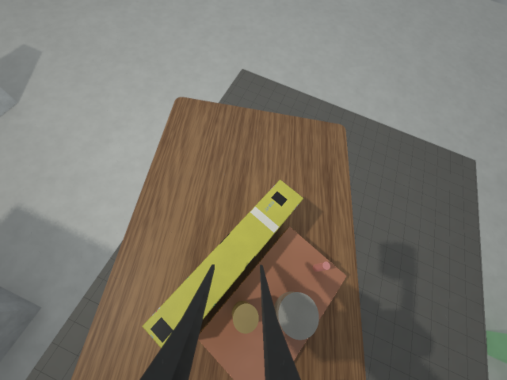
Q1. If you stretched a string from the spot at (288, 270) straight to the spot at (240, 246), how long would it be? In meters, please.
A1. 0.09

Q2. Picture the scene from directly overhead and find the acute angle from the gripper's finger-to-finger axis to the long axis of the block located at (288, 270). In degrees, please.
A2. 49

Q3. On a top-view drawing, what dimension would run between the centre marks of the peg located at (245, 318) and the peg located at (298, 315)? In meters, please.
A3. 0.06

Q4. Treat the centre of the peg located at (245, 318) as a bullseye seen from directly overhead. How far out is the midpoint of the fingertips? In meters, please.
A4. 0.04

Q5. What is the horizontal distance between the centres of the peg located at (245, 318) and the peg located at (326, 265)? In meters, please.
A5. 0.10

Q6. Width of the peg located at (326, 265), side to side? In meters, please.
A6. 0.01

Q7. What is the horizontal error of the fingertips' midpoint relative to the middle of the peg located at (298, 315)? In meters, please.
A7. 0.08

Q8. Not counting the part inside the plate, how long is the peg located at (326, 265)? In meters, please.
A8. 0.03

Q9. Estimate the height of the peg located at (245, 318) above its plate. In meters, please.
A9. 0.05

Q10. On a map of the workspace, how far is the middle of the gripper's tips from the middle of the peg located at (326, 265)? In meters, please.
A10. 0.10

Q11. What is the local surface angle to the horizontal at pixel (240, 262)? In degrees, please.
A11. 0

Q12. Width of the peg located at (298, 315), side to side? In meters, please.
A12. 0.04

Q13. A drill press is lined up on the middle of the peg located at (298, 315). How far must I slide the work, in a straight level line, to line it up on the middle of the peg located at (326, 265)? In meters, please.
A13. 0.06

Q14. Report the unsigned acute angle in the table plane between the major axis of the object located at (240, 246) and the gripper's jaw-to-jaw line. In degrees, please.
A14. 50

